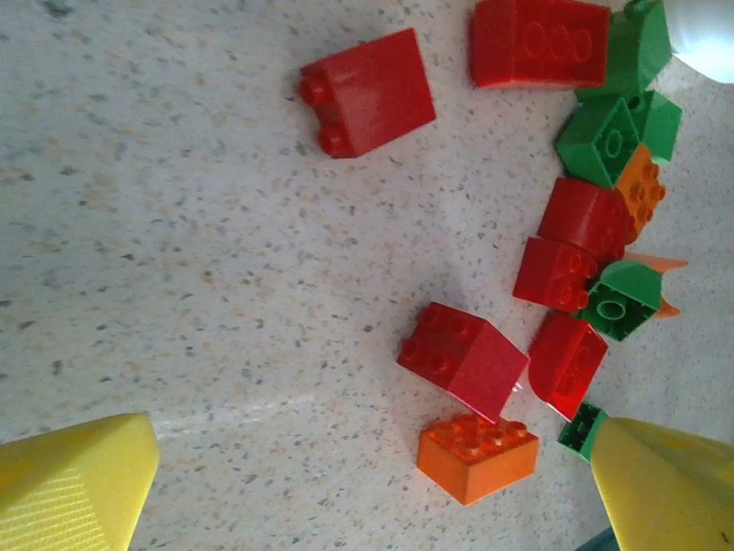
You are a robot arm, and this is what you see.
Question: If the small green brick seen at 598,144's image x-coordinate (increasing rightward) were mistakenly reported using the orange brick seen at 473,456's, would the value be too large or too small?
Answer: Too small

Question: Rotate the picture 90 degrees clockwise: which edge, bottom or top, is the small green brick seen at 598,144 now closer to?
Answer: Bottom

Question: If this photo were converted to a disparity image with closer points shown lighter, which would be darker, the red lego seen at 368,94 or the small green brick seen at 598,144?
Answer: The small green brick

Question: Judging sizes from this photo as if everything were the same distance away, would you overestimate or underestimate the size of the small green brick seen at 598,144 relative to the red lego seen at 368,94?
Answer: Underestimate

